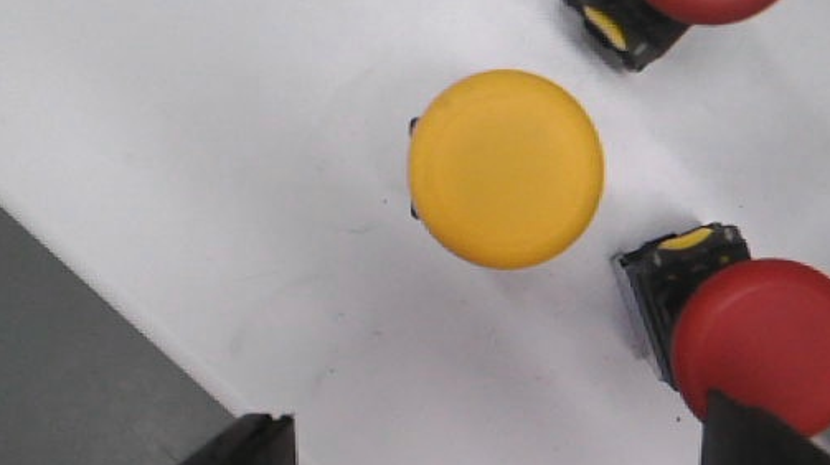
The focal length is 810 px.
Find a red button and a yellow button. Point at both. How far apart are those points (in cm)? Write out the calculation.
Red button: at (769, 333), depth ≈ 16.0 cm
Yellow button: at (505, 155), depth ≈ 15.5 cm
Difference in the image plane ≈ 6.3 cm
Depth difference = 16.0 - 15.5 = 0.5 cm
Distance = √(difference in the image plane² + depth difference²) = √(6.3² + 0.5²) = 6.3 cm
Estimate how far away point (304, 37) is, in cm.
22.2
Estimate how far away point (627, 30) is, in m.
0.187
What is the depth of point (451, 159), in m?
0.154
